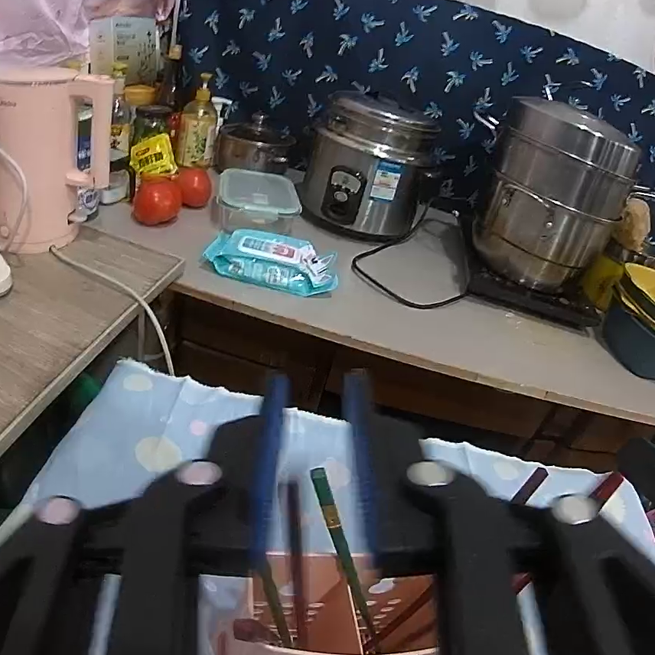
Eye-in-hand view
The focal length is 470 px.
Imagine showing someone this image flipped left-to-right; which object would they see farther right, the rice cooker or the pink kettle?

The pink kettle.

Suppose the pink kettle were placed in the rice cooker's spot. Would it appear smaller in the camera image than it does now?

Yes.

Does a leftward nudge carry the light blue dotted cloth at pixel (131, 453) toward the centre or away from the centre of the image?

Away from the centre.

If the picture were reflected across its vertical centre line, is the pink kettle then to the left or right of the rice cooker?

Right.

